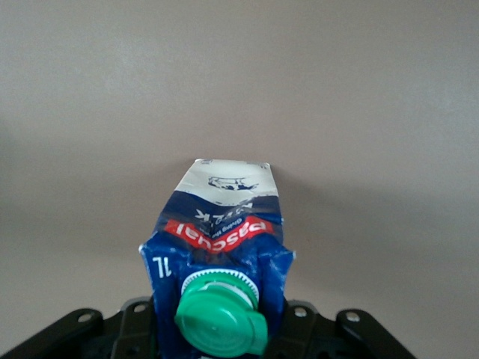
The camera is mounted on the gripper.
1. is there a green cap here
Yes.
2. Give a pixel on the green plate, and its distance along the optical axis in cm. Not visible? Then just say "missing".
missing
